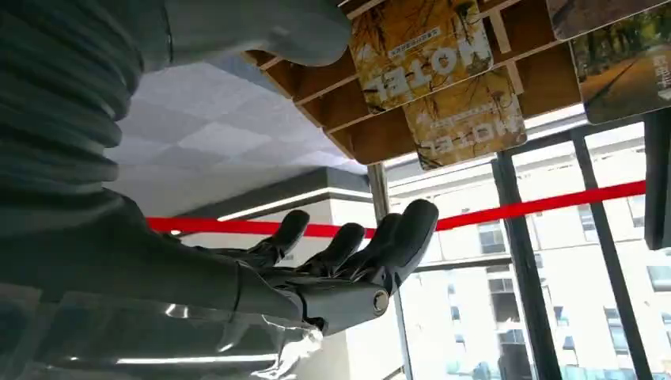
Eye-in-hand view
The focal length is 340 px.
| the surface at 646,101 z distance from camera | 13cm |
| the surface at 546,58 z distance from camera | 16cm |
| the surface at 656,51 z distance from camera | 13cm |
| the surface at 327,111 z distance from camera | 19cm |
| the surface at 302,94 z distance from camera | 17cm |
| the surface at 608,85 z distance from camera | 14cm |
